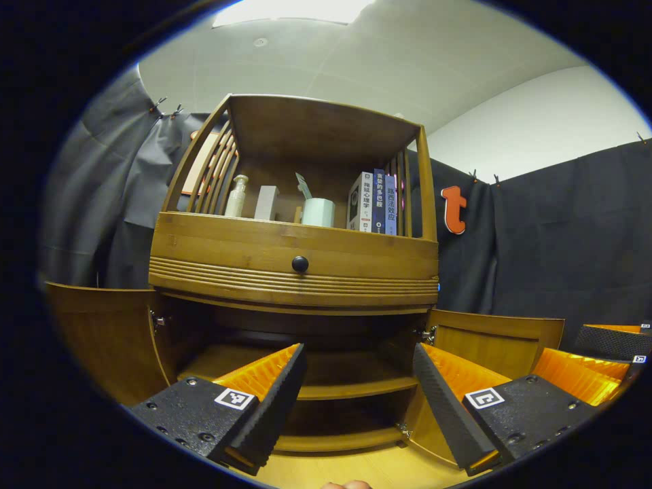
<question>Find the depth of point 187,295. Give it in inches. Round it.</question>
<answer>12 in</answer>
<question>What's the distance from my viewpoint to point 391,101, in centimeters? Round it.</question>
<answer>152 cm</answer>
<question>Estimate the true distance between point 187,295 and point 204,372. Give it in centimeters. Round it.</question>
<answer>24 cm</answer>
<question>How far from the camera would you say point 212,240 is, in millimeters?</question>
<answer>322 mm</answer>
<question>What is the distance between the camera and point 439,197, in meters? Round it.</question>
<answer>0.92 m</answer>
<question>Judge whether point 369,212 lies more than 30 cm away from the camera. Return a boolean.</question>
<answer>true</answer>
